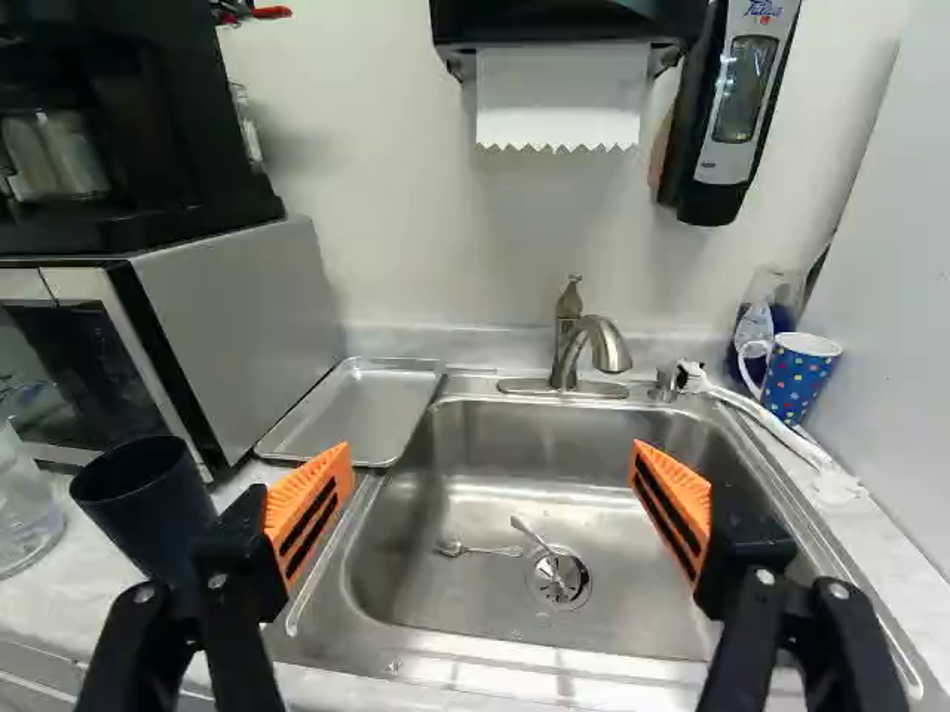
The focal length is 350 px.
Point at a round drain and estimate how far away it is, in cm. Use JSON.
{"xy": [558, 579], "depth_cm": 60.3}
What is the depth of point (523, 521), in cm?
69.3
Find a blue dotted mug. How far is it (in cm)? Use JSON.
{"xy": [803, 359], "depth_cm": 53.9}
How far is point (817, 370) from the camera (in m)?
0.540
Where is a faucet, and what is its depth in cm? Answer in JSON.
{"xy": [612, 356], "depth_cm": 44.7}
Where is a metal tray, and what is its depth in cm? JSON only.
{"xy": [371, 404], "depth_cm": 67.9}
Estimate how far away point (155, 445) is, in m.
0.350
